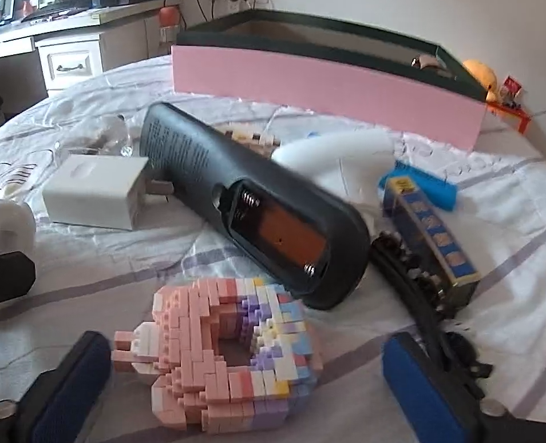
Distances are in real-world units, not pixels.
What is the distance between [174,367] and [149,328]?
1.7 centimetres

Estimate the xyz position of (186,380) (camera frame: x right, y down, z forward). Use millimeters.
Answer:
(-23, 42, 85)

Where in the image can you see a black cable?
(417, 294)

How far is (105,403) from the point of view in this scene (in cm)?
9.4

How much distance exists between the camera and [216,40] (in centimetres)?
27.6

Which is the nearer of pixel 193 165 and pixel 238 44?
pixel 193 165

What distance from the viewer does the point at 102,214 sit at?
155 millimetres

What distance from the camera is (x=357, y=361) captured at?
11.8 cm

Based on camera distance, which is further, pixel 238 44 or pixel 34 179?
pixel 238 44

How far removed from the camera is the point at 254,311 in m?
0.110

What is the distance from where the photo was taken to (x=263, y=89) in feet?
0.967

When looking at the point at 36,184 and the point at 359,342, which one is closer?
the point at 359,342

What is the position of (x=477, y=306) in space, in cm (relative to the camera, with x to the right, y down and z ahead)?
(9.5, 3.8, 14.0)

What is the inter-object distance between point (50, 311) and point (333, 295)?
111mm

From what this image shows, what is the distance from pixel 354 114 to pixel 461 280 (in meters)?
0.195

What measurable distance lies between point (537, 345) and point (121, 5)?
4.463 ft

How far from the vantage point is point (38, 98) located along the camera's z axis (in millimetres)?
1714

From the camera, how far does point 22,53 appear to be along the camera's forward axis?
36.74 inches
